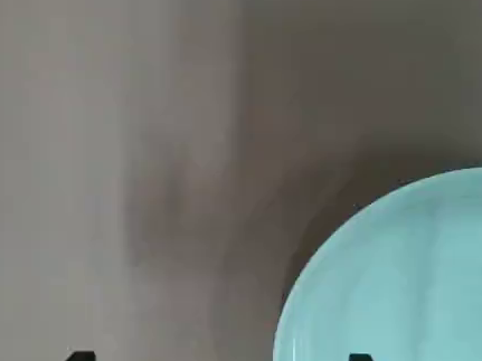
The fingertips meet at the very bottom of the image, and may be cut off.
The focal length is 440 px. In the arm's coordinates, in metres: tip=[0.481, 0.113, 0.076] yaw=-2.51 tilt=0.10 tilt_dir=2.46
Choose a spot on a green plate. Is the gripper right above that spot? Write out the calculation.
Green plate: pixel (453, 303)
Going straight down, the gripper lands at: (231, 281)
Offset right in the picture ≈ 0.121 m
Offset up in the picture ≈ -0.013 m
Picture right, in the arm's axes = (cos(yaw), sin(yaw)) = (cos(-2.51), sin(-2.51)) = (-0.807, -0.590)
Picture up, in the arm's axes = (-sin(yaw), cos(yaw)) = (0.590, -0.807)
Move = offset right × picture right + offset up × picture up = 0.121 × (-0.807, -0.590) + (-0.013) × (0.590, -0.807) = (-0.105, -0.061) m
Goal = tip + move = (0.481, 0.113) + (-0.105, -0.061) = (0.376, 0.052) m
Length of the move = √((-0.105)² + (-0.061)²) = 0.121 m
Lined up (within 0.02 m)? 0.121 ≥ 0.02, so no
